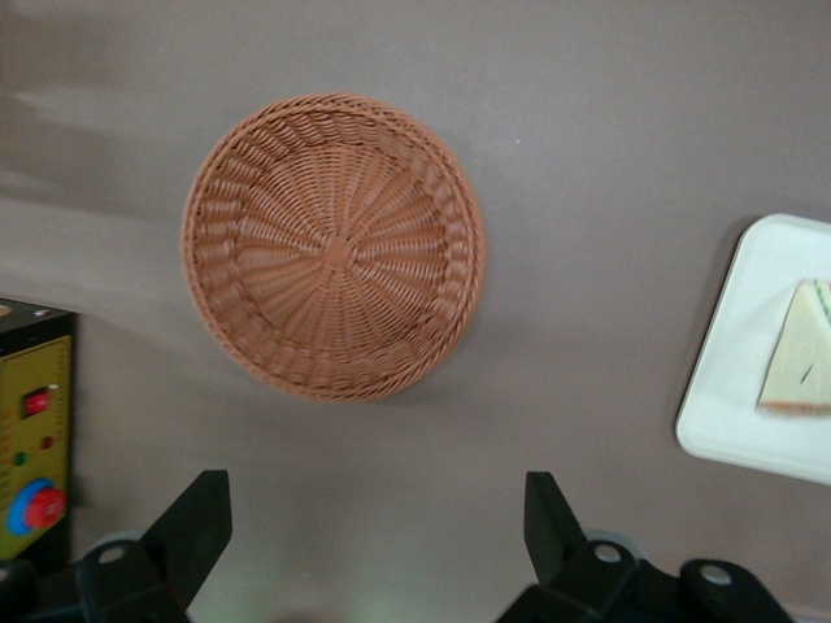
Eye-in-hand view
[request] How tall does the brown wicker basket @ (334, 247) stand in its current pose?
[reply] 0.057m.
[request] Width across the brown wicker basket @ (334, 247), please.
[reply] 0.289m.
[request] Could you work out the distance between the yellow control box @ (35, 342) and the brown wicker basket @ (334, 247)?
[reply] 0.314m.
